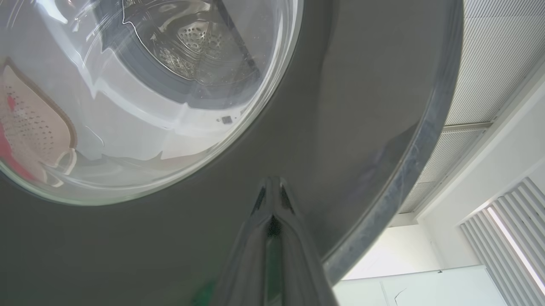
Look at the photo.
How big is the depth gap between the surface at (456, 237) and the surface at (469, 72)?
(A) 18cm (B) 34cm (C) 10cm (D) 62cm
(D)
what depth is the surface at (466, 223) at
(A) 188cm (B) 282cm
(A)
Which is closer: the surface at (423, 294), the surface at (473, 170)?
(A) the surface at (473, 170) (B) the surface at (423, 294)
(B)
